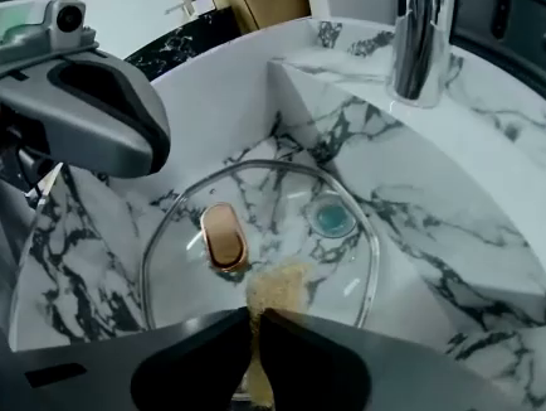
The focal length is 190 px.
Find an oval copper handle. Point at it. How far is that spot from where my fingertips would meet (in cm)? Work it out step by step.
Where the fingertips would meet: at (244, 304), depth ≈ 10.7 cm
Oval copper handle: at (222, 231), depth ≈ 17.2 cm
Ahead = object depth - fingertip depth = 17.2 - 10.7 = 6.5 cm
Right of the fingertips ≈ -2.4 cm
Down from the fingertips ≈ -3.8 cm
Distance = sqrt(ahead^2 + right^2 + down^2) = sqrt(6.5^2 + (-2.4)^2 + (-3.8)^2) = 7.9 cm
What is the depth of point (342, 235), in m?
0.213
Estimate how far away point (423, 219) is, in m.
0.135
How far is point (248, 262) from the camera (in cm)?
22.6
